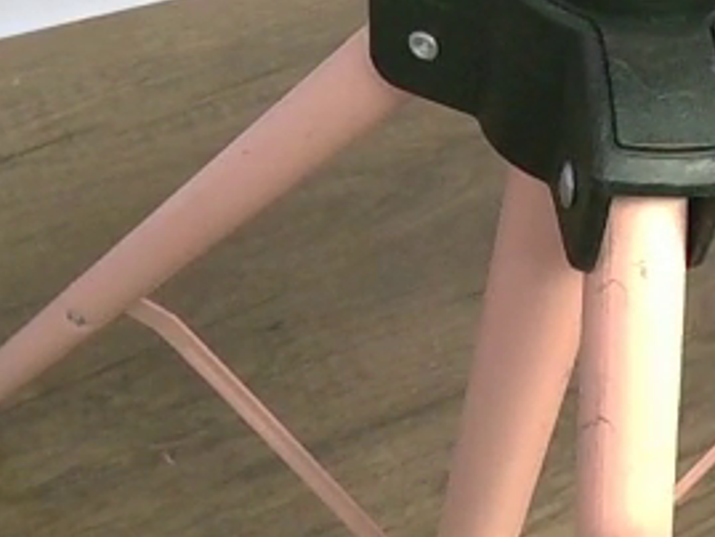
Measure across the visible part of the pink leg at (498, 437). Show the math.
Actual span ≈ 1.8 cm
Edges: (460, 430), (546, 447)
Apparent span = √((546 − 460)² + (447 − 430)²) = 88 px
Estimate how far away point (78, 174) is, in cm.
47.7
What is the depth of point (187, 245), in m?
0.23
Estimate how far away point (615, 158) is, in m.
0.13
